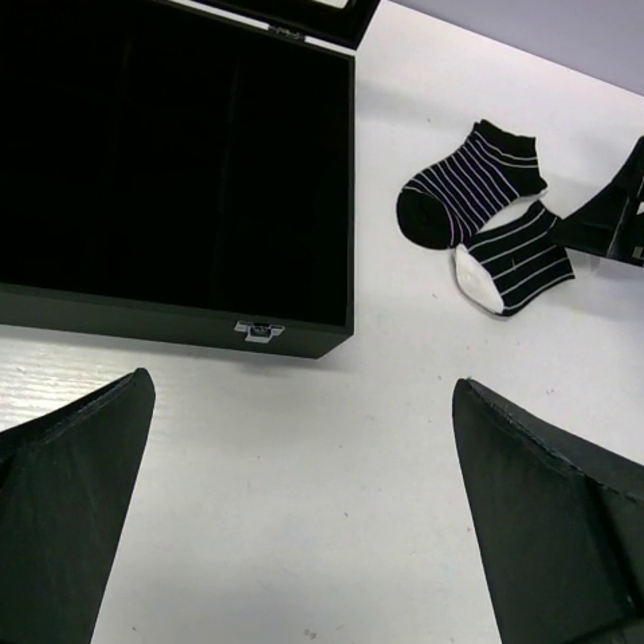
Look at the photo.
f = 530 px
If the gripper heads right from where it is now, is it moving away from the sock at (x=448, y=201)?
=> no
Depth from the camera, the sock as reference: is the latch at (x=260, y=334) farther or closer?
=> closer
Which way, left or right, should the latch be dragged across the image to reach the sock?
=> right
To put the latch at the sock, which way in the frame must it move? Answer with up or down.
=> up
